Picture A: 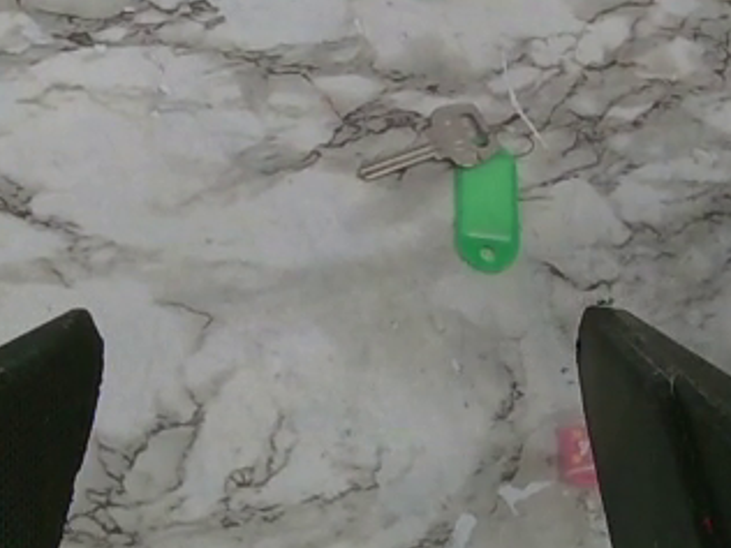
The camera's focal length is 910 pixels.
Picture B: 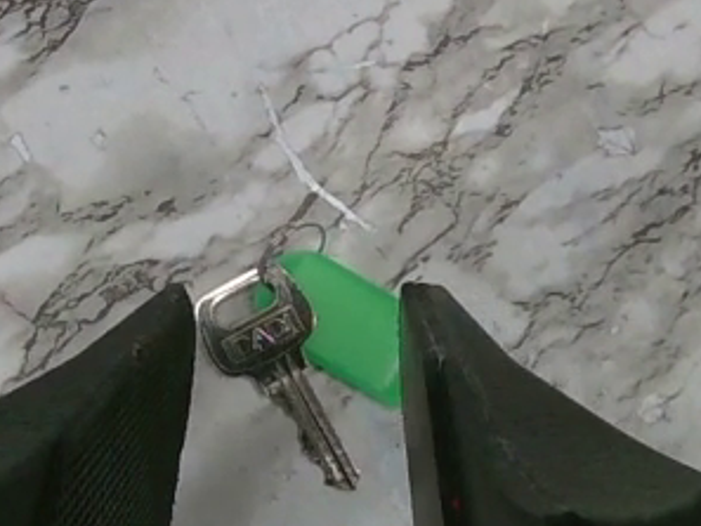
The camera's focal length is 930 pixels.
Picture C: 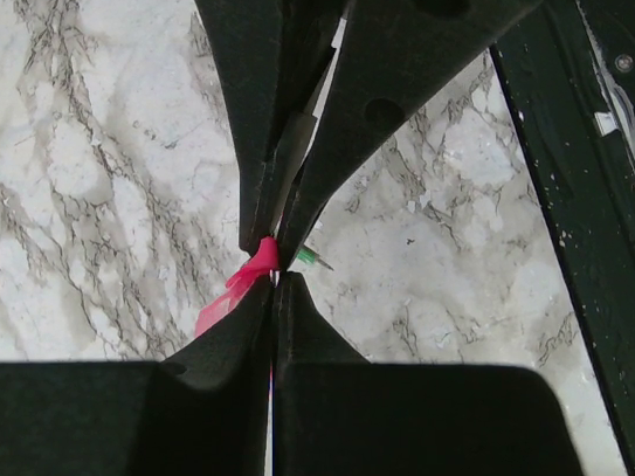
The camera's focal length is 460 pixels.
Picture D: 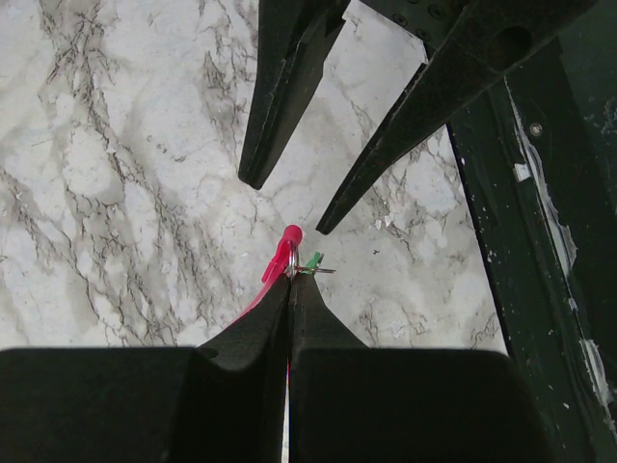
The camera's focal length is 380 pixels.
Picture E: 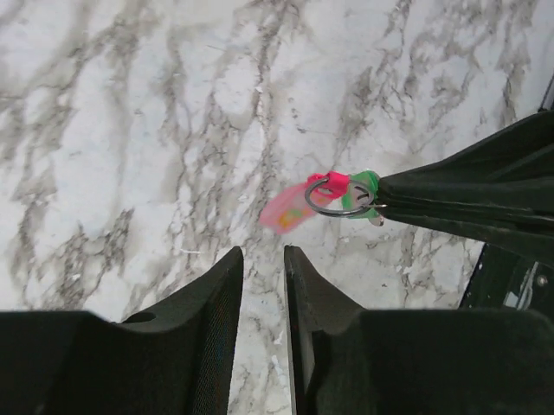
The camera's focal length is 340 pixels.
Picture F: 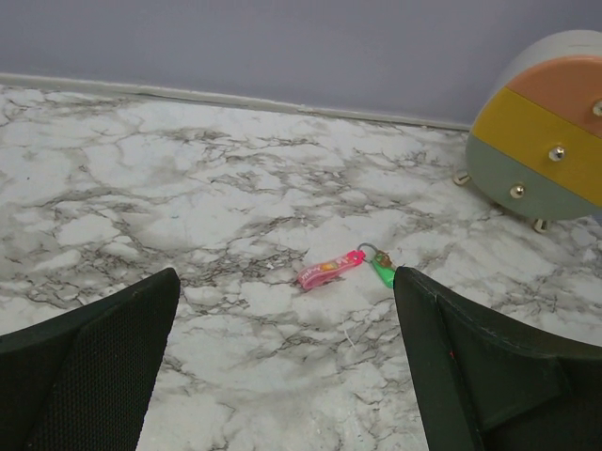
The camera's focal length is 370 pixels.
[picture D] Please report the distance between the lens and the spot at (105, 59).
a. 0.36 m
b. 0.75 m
a. 0.36 m
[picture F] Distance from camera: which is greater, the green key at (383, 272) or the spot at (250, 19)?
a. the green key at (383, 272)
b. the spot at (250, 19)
b. the spot at (250, 19)
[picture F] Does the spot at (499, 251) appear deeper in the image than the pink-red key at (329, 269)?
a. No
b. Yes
b. Yes
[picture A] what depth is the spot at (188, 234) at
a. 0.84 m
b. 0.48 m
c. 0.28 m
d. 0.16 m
c. 0.28 m
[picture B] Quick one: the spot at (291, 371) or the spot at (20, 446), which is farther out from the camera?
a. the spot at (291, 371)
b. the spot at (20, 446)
a. the spot at (291, 371)
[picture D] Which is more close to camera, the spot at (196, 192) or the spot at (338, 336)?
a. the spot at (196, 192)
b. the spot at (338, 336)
b. the spot at (338, 336)
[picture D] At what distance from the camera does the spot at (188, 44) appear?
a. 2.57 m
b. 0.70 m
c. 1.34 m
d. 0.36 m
d. 0.36 m
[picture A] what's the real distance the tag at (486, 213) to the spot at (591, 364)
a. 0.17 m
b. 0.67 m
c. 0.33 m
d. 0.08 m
a. 0.17 m
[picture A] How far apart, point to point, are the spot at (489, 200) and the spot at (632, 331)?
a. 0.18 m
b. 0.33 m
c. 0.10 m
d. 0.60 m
a. 0.18 m
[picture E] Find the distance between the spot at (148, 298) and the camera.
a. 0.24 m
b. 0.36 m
b. 0.36 m
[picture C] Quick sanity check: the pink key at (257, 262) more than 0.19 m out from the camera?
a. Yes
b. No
b. No
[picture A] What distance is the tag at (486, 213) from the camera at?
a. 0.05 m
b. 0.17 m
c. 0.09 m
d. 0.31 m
d. 0.31 m
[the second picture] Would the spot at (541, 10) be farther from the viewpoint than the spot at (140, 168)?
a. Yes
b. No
a. Yes
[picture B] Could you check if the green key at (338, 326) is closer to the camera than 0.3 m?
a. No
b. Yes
b. Yes
